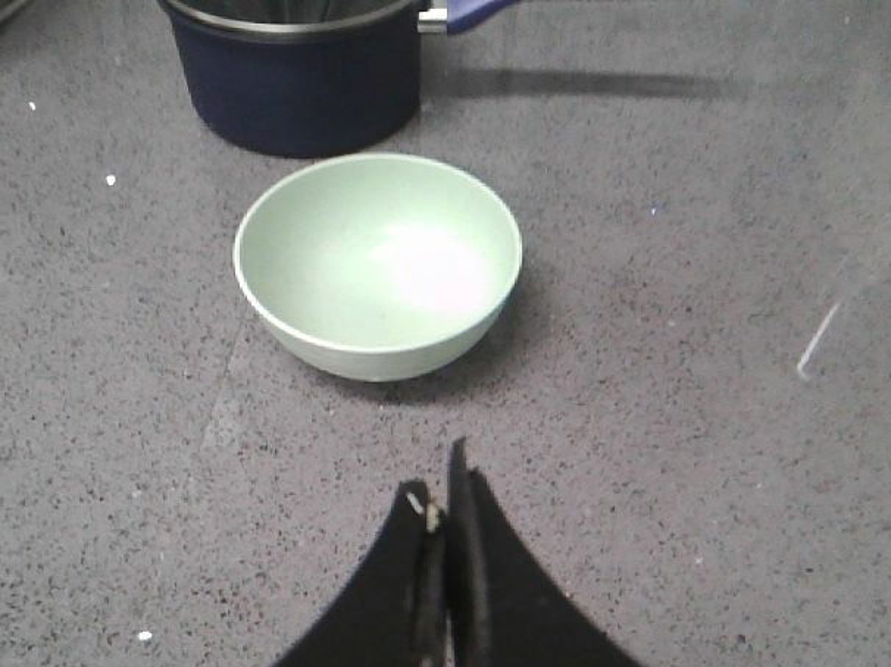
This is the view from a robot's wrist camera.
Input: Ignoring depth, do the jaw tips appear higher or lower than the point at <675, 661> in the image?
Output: higher
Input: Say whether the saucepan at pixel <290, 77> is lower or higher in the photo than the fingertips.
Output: higher
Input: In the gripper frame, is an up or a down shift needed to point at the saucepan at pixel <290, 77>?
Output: up
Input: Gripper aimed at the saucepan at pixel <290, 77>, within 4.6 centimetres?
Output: no
